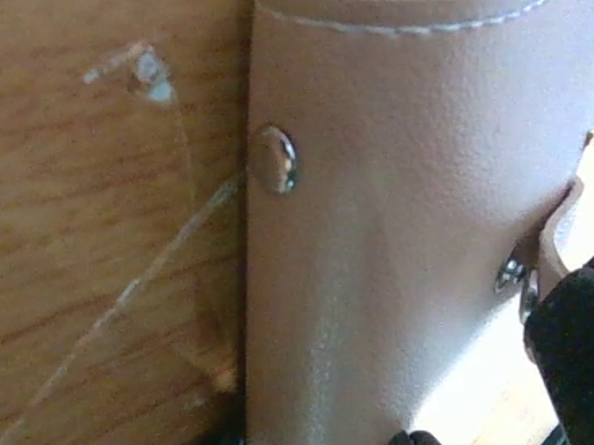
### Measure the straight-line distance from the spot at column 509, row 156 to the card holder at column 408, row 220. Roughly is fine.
2 cm

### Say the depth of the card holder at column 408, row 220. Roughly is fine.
6 cm

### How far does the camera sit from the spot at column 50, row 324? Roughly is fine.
6 cm

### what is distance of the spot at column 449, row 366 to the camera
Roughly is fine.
9 cm

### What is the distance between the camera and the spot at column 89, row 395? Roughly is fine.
7 cm

